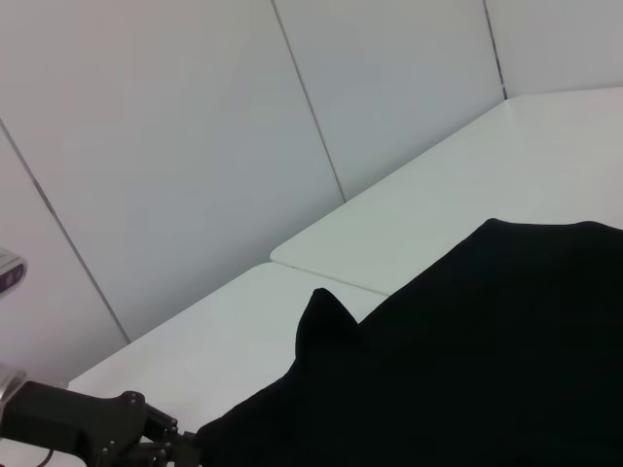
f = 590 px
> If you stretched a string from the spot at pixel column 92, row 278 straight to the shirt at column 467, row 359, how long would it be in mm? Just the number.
506
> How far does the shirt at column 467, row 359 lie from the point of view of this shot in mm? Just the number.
472
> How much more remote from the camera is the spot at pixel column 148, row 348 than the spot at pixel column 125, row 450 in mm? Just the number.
282
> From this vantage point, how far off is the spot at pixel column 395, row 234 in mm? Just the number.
740
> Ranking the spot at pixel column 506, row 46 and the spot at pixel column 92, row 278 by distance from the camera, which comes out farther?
spot at pixel column 506, row 46
